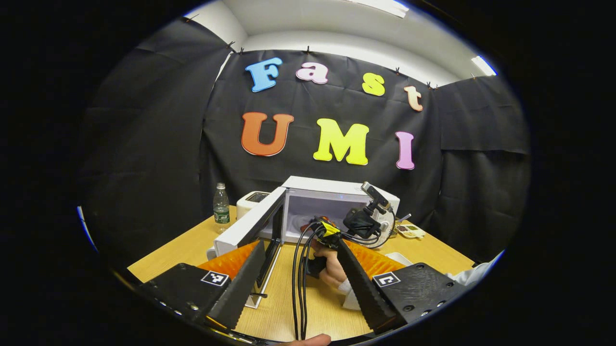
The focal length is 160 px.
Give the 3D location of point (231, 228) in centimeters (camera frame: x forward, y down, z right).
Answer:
(16.7, 7.7, -9.3)

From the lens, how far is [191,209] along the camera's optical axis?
2.364 ft

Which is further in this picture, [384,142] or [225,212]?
[384,142]

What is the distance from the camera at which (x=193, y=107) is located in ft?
2.068

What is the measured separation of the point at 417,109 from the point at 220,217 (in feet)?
4.744

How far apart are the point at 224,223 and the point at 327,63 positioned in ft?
4.109

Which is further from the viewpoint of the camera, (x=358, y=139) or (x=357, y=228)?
(x=358, y=139)

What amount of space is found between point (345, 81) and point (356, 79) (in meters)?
0.093

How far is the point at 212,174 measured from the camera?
0.804 meters

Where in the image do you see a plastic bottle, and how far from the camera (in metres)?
[221, 211], 0.461 metres

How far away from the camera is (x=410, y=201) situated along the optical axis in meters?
0.884

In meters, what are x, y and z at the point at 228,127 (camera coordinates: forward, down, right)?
(0.796, -0.322, -0.458)

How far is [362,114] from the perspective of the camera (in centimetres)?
86.6

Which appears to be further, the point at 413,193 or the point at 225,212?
the point at 413,193

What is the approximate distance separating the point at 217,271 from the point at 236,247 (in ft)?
0.195

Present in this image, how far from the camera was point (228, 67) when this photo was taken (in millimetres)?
750

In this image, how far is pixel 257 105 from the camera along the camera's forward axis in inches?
32.95

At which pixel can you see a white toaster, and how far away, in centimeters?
(252,199), 53.1 centimeters

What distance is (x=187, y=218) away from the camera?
2.250 feet
